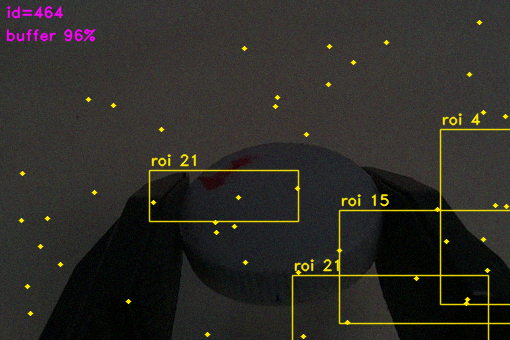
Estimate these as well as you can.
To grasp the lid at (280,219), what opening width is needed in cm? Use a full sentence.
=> The estimated width of the lid at (280,219) is 4.4 cm.
